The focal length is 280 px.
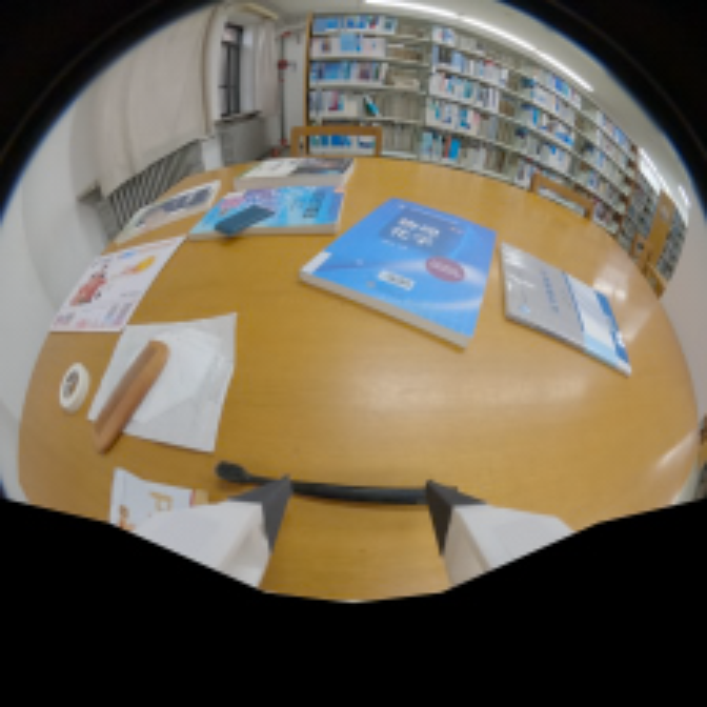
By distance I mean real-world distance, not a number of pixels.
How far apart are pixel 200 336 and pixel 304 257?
0.565ft

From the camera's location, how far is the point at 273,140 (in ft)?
10.346

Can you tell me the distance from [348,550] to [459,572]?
0.115 metres

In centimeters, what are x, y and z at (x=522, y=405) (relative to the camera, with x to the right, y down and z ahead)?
(16.3, 4.9, 22.8)

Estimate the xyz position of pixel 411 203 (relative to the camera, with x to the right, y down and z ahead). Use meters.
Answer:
(0.107, -0.279, 0.444)

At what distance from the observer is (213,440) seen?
0.644ft

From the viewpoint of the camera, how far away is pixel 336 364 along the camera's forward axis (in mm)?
250

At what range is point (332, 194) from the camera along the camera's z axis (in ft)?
1.468

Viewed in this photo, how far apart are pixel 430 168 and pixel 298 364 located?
792 mm

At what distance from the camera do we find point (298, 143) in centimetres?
86.2

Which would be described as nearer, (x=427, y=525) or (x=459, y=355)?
(x=427, y=525)

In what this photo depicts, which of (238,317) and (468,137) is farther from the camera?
(468,137)

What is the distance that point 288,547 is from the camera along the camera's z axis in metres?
0.156

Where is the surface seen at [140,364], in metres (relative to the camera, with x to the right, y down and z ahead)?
(-0.226, 0.010, 0.228)

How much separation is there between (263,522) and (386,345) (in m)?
0.202

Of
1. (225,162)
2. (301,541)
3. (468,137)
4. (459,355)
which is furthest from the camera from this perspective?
(225,162)

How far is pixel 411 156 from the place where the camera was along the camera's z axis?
184.1cm

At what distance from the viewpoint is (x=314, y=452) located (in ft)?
0.658

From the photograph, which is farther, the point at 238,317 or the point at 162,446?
the point at 238,317

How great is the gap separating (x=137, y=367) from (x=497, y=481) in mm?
360

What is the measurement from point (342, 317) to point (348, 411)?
10.6 cm

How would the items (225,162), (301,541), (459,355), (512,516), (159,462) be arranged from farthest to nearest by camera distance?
(225,162) > (459,355) > (159,462) > (301,541) > (512,516)

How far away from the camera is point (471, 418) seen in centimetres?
22.1
